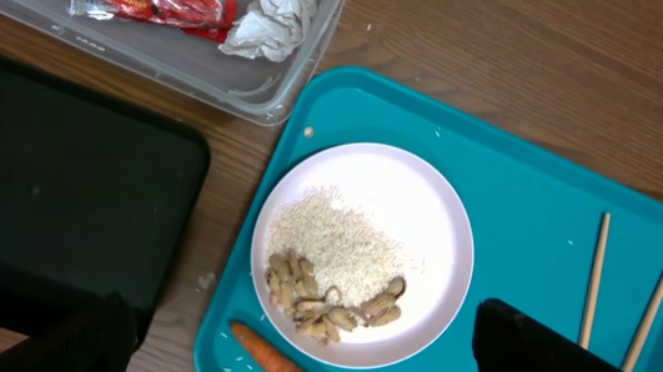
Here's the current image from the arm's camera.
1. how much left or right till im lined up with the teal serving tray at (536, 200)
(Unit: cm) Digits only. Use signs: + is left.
-21.0
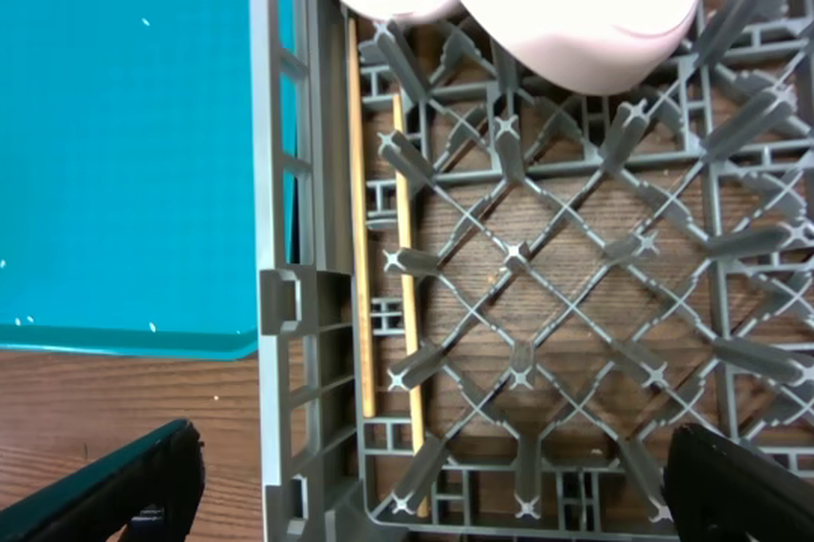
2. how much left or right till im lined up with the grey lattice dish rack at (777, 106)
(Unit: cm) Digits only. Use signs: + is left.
-14.2
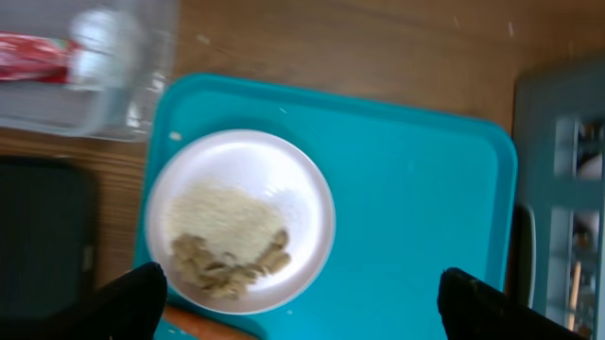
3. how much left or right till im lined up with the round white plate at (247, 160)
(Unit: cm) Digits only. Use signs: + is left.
5.9
